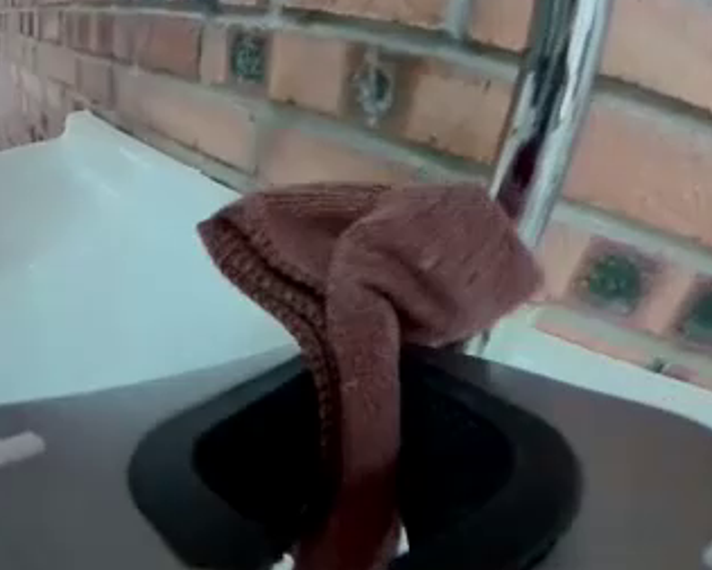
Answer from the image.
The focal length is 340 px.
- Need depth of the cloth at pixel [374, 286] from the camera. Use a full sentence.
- Measured from the camera, the cloth at pixel [374, 286] is 3.9 inches away.
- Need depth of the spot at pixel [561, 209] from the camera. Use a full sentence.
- Measured from the camera, the spot at pixel [561, 209] is 6.2 inches away.
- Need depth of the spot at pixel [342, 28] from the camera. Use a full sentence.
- Measured from the camera, the spot at pixel [342, 28] is 6.1 inches away.
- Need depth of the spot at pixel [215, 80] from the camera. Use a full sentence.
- Measured from the camera, the spot at pixel [215, 80] is 8.7 inches away.
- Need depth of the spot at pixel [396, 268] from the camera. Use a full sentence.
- Measured from the camera, the spot at pixel [396, 268] is 4.0 inches away.
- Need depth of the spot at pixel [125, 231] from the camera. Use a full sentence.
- Measured from the camera, the spot at pixel [125, 231] is 10.5 inches away.
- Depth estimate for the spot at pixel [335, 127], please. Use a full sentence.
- From the viewpoint of this photo, the spot at pixel [335, 127] is 7.6 inches away.
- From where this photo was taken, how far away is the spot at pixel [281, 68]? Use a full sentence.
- The spot at pixel [281, 68] sits 7.4 inches from the camera.
